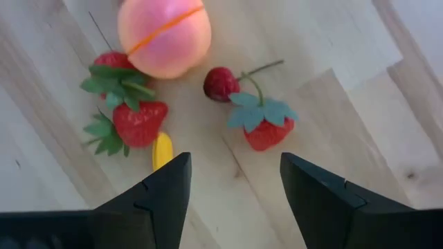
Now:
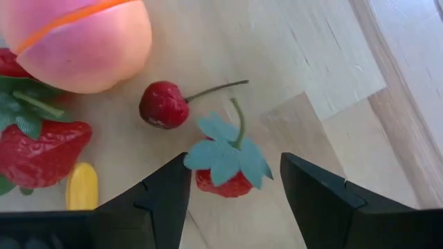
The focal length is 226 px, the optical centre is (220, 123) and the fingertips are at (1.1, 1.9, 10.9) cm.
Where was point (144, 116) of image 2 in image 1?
[207, 93]
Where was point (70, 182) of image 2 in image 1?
[155, 146]
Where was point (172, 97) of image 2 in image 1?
[227, 77]
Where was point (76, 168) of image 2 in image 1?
[158, 136]
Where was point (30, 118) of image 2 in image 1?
[132, 99]
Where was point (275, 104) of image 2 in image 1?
[306, 79]
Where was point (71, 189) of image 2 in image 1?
[156, 151]
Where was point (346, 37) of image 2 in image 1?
[365, 22]
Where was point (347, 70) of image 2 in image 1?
[367, 47]
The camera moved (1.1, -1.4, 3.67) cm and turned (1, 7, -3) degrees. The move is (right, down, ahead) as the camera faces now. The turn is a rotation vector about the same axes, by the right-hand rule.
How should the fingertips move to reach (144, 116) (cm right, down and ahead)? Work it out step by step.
Match in image 1: (207, 93)
Lens distortion: small
Without the rotation = (207, 93) rotated by (-1, -7, 3) degrees = (181, 95)
Disparity in x = 181 − 144 = 37 px
Pixels from centre = 181 − 220 = -39 px
Depth = (focal length × move right − pixels from centre × move ahead) ÷ disparity = (226 × 1.1 − (-39) × 3.67) ÷ 37 = (248.6 − (-143.13)) ÷ 37 = 391.73 ÷ 37 = 10.6 cm
Right of the camera = (x − centre x) × depth ÷ focal length = (144 − 220) × 10.6 ÷ 226 = -3.6 cm
Down from the camera = (y − centre y) × depth ÷ focal length = (116 − 123) × 10.6 ÷ 226 = -0.3 cm
From the fingertips = (right, down, depth) − fingertips = (-3.6, -0.3, 10.6) − (1.1, 1.9, 10.9) = (-4.7, -2.2, -0.3) cm
Between the fingers? no
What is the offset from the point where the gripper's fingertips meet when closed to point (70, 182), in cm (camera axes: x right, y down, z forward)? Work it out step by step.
Match in image 1: (155, 146)
Lens distortion: small
Without the rotation = (155, 146) rotated by (-1, -7, 3) degrees = (122, 147)
Disparity in x = 122 − 70 = 52 px
Pixels from centre = 122 − 220 = -98 px
Depth = (focal length × move right − pixels from centre × move ahead) ÷ disparity = (226 × 1.1 − (-98) × 3.67) ÷ 52 = (248.6 − (-359.66)) ÷ 52 = 608.26 ÷ 52 = 11.7 cm
Right of the camera = (x − centre x) × depth ÷ focal length = (70 − 220) × 11.7 ÷ 226 = -7.8 cm
Down from the camera = (y − centre y) × depth ÷ focal length = (182 − 123) × 11.7 ÷ 226 = 3.1 cm
From the fingertips = (right, down, depth) − fingertips = (-7.8, 3.1, 11.7) − (1.1, 1.9, 10.9) = (-8.9, 1.2, 0.8) cm
Between the fingers? no
